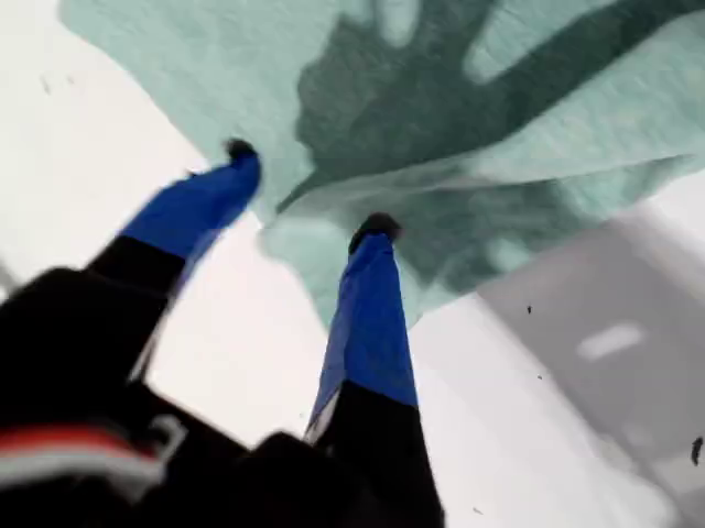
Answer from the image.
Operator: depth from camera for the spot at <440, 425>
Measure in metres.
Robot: 0.215
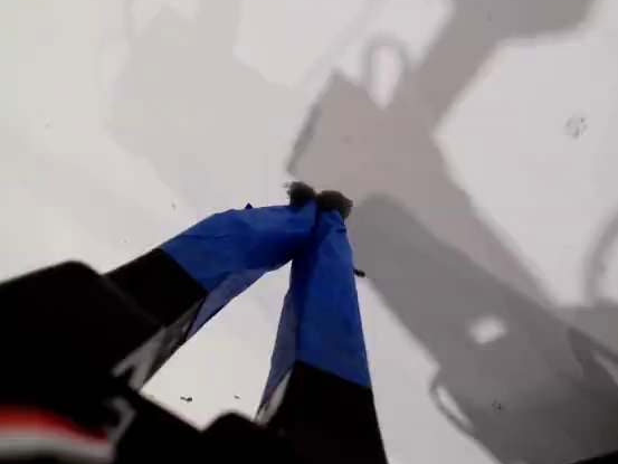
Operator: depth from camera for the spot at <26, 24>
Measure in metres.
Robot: 0.301
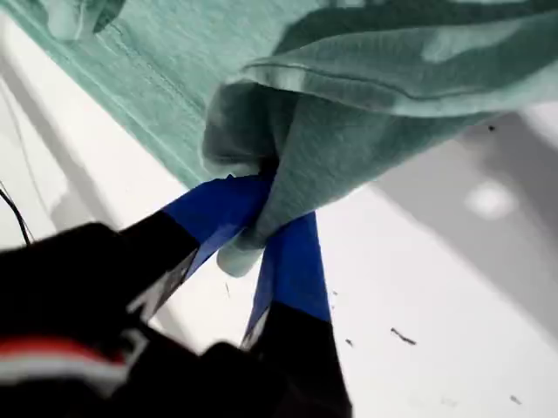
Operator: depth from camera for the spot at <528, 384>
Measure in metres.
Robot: 0.146
